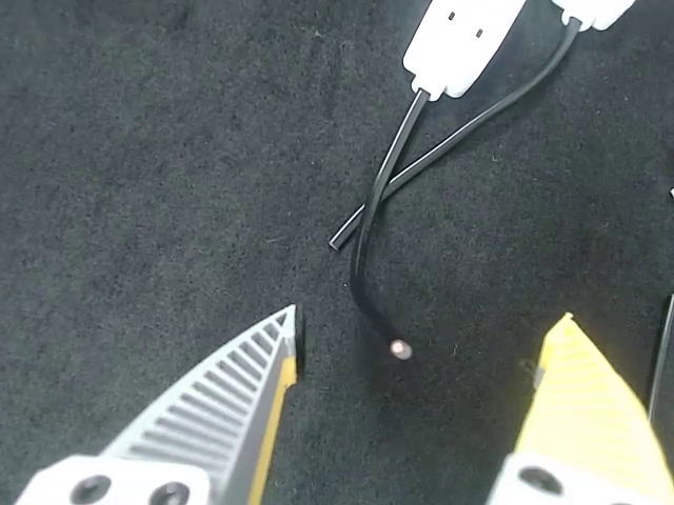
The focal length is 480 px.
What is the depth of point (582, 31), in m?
0.20
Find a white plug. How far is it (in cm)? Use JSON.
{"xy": [459, 36], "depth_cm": 17.3}
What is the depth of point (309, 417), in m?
0.17
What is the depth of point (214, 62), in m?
0.18
